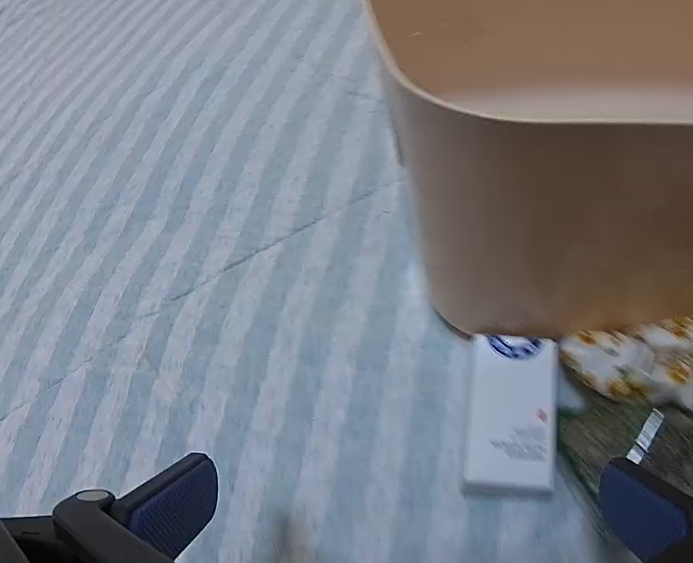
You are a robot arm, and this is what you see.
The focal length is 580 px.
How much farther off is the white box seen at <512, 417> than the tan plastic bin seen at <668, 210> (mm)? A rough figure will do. Approximately 35mm.
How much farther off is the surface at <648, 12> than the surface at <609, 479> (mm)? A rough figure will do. Approximately 170mm.
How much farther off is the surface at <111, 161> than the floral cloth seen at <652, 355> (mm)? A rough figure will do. Approximately 161mm.
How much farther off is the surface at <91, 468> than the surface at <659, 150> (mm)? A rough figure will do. Approximately 77mm.
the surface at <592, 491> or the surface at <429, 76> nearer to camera The surface at <592, 491>.
